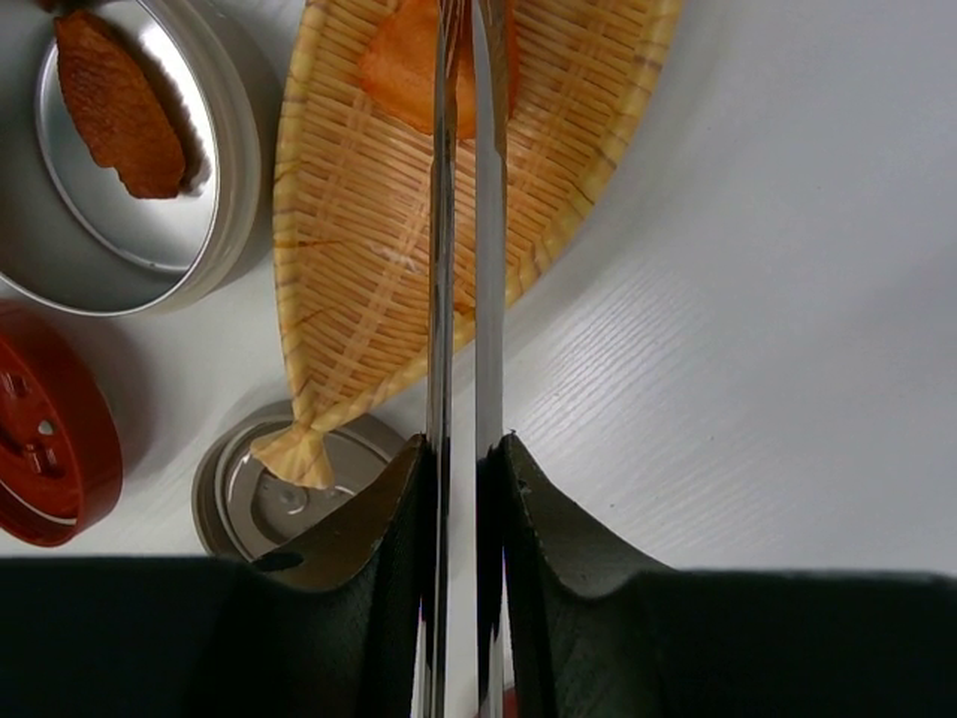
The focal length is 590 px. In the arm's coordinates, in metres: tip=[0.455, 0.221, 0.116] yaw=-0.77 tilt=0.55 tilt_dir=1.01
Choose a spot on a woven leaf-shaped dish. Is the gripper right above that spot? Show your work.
Woven leaf-shaped dish: pixel (350, 165)
Going straight down, the gripper lands at: (494, 342)
Gap right in the picture ~ -0.051 m
Gap up in the picture ~ 0.066 m
Picture right, in the arm's axes = (cos(yaw), sin(yaw)) = (cos(-0.77), sin(-0.77)) = (0.718, -0.696)
Picture up, in the arm's axes = (-sin(yaw), cos(yaw)) = (0.696, 0.718)
Move = gap right * picture right + gap up * picture up = -0.051 * (0.718, -0.696) + 0.066 * (0.696, 0.718) = (0.009, 0.083) m
Goal = tip + move = (0.455, 0.221) + (0.009, 0.083) = (0.464, 0.304) m
Distance to move = sqrt(0.009**2 + 0.083**2) = 0.083 m
Lined up (within 0.02 m)? 0.083 >= 0.02, so no
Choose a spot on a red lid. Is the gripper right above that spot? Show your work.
Red lid: pixel (78, 456)
Going straight down, the gripper lands at: (494, 342)
Gap right in the picture ~ -0.165 m
Gap up in the picture ~ -0.046 m
Picture right, in the arm's axes = (cos(yaw), sin(yaw)) = (cos(-0.77), sin(-0.77)) = (0.718, -0.696)
Picture up, in the arm's axes = (-sin(yaw), cos(yaw)) = (0.696, 0.718)
Move = gap right * picture right + gap up * picture up = -0.165 * (0.718, -0.696) + (-0.046) * (0.696, 0.718) = (-0.150, 0.082) m
Goal = tip + move = (0.455, 0.221) + (-0.150, 0.082) = (0.305, 0.303) m
Distance to move = sqrt((-0.150)**2 + 0.082**2) = 0.171 m
Lined up (within 0.02 m)? 0.171 >= 0.02, so no
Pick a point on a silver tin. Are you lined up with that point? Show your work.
Silver tin: pixel (247, 512)
Going straight down, the gripper lands at: (494, 342)
Gap right in the picture ~ -0.119 m
Gap up in the picture ~ -0.093 m
Picture right, in the arm's axes = (cos(yaw), sin(yaw)) = (cos(-0.77), sin(-0.77)) = (0.718, -0.696)
Picture up, in the arm's axes = (-sin(yaw), cos(yaw)) = (0.696, 0.718)
Move = gap right * picture right + gap up * picture up = -0.119 * (0.718, -0.696) + (-0.093) * (0.696, 0.718) = (-0.150, 0.016) m
Goal = tip + move = (0.455, 0.221) + (-0.150, 0.016) = (0.305, 0.237) m
Distance to move = sqrt((-0.150)**2 + 0.016**2) = 0.151 m
Lined up (within 0.02 m)? 0.151 >= 0.02, so no
